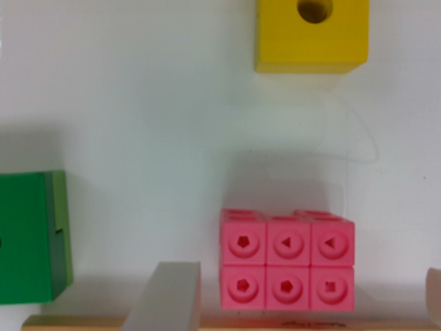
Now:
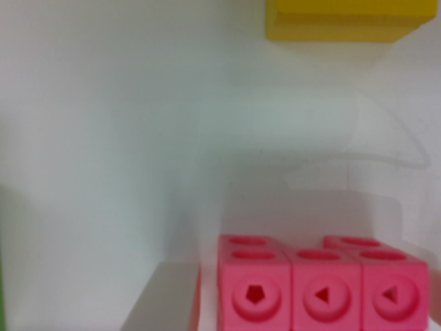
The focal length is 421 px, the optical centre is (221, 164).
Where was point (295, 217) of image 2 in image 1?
[274, 196]
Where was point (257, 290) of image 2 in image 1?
[244, 239]
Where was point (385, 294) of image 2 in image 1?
[327, 242]
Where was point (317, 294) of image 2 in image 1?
[283, 242]
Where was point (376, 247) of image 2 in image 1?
[327, 215]
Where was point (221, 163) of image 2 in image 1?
[222, 158]
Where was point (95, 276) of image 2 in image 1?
[135, 235]
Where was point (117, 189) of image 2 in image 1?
[151, 175]
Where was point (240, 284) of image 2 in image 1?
[233, 235]
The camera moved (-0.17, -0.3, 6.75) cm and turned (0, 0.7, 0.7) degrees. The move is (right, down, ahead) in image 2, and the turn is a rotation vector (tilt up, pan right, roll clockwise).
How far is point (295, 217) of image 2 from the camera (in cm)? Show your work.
In image 1: (274, 196)
Lens distortion: small
Corrected for the turn = (274, 196) rotated by (0, -0.7, -0.7) degrees = (269, 195)
Disparity in x = 269 − 295 = -26 px
Pixels from centre = 269 − 221 = 48 px
Depth = (focal length × move right − pixels from centre × move ahead) ÷ disparity = (421 × (-0.17) − 48 × 6.75) ÷ (-26) = (-71.57 − 324) ÷ (-26) = -395.57 ÷ (-26) = 15.2 cm
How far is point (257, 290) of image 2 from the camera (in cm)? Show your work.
In image 1: (244, 239)
Lens distortion: small
Corrected for the turn = (244, 239) rotated by (0, -0.7, -0.7) degrees = (240, 239)
Disparity in y = 239 − 290 = -51 px
Pixels from centre = 239 − 164 = 75 px
Depth = (focal length × move down − pixels from centre × move ahead) ÷ disparity = (421 × (-0.3) − 75 × 6.75) ÷ (-51) = (-126.3 − 506.25) ÷ (-51) = -632.55 ÷ (-51) = 12.4 cm
